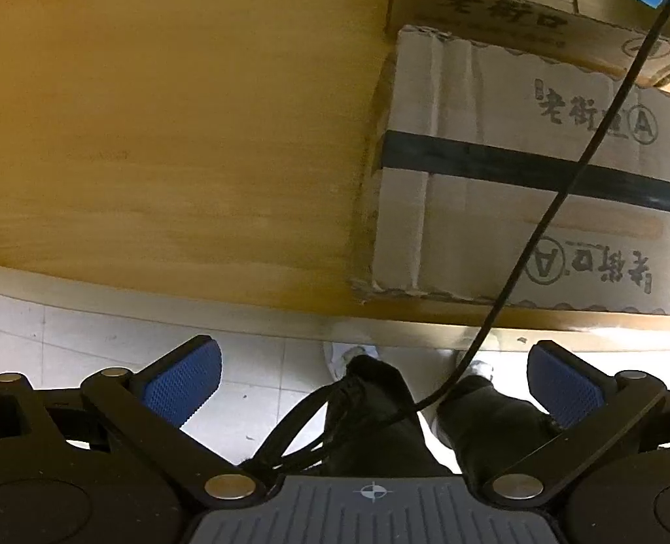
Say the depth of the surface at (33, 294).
11.6 inches.
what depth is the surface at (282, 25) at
11.8 inches.
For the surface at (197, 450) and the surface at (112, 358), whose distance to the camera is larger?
The surface at (112, 358).
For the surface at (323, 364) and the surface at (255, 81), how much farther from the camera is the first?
29.2 inches.
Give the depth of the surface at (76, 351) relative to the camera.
40.4 inches.
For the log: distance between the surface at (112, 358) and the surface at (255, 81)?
36.4 inches.
